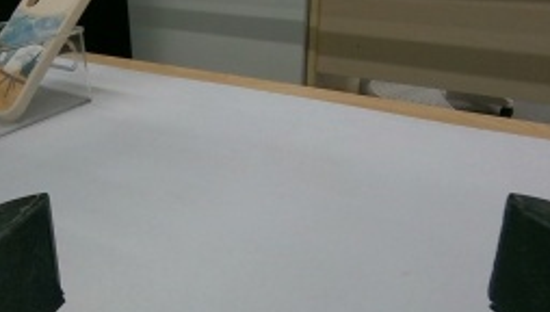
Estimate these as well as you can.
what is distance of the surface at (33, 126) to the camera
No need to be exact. Relative to the camera, the surface at (33, 126) sits at a depth of 41 cm.
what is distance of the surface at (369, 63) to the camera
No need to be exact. Relative to the camera, the surface at (369, 63) sits at a depth of 154 cm.
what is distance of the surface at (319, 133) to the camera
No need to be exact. Relative to the camera, the surface at (319, 133) sits at a depth of 41 cm.
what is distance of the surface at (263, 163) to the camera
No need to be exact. Relative to the camera, the surface at (263, 163) sits at a depth of 36 cm.
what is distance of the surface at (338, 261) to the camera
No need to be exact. Relative to the camera, the surface at (338, 261) sits at a depth of 26 cm.
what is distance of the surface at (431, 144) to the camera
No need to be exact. Relative to the camera, the surface at (431, 144) sits at a depth of 39 cm.
